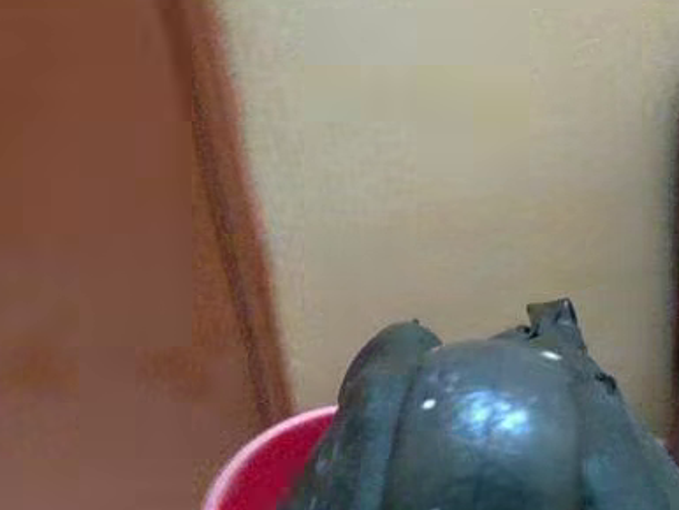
What's the range from the camera to pixel (605, 36)?
[1] 141 cm
[2] 64 cm
[3] 29 cm
[2]
What's the range from the camera to pixel (412, 125)?
[1] 143 cm
[2] 70 cm
[2]
What's the range from the camera to pixel (574, 37)?
[1] 65 cm
[2] 133 cm
[3] 31 cm
[1]
What's the range from the camera to pixel (384, 2)?
[1] 64 cm
[2] 127 cm
[3] 32 cm
[4] 16 cm
[1]
